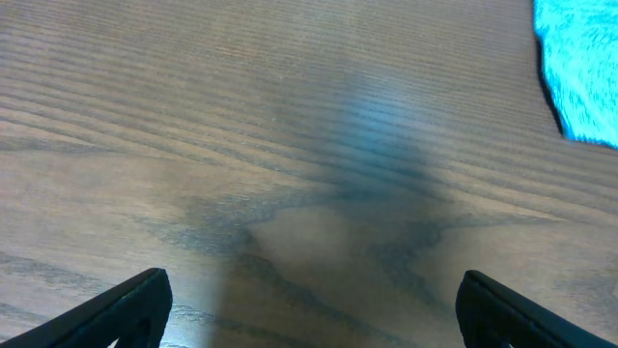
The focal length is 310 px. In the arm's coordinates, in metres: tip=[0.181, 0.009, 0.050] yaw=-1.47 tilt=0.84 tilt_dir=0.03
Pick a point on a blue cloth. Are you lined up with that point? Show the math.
Blue cloth: pixel (575, 23)
Going straight down, the gripper lands at: (298, 291)
Error right in the picture ≈ 0.204 m
Error up in the picture ≈ 0.189 m
Picture right, in the arm's axes = (cos(yaw), sin(yaw)) = (cos(-1.47), sin(-1.47)) = (0.101, -0.995)
Picture up, in the arm's axes = (-sin(yaw), cos(yaw)) = (0.995, 0.101)
Move = error right × picture right + error up × picture up = 0.204 × (0.101, -0.995) + 0.189 × (0.995, 0.101) = (0.209, -0.184) m
Target = tip + move = (0.181, 0.009) + (0.209, -0.184) = (0.390, -0.175) m
Length of the move = √(0.209² + (-0.184)²) = 0.278 m
Lined up (within 0.02 m)? 0.278 ≥ 0.02, so no
